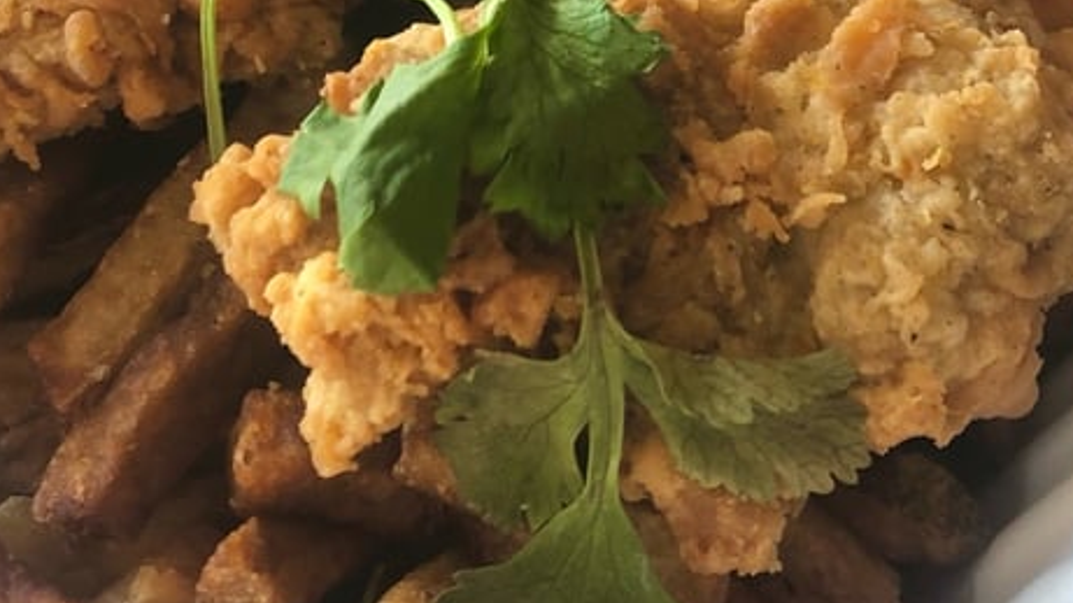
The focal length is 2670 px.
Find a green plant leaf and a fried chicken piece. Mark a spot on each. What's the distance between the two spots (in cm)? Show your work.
Green plant leaf: pixel (394, 168), depth ~ 28.9 cm
Fried chicken piece: pixel (769, 178), depth ~ 30.5 cm
Difference across the image ~ 4.2 cm
Depth difference = 30.5 - 28.9 = 1.6 cm
Distance = sqrt(difference across the image**2 + depth difference**2) = sqrt(4.2**2 + 1.6**2) = 4.5 cm
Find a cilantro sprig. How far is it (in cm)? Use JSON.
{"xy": [559, 420], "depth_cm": 29.2}
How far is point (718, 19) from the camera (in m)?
0.323
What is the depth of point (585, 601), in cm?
29.4
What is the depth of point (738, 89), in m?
0.314
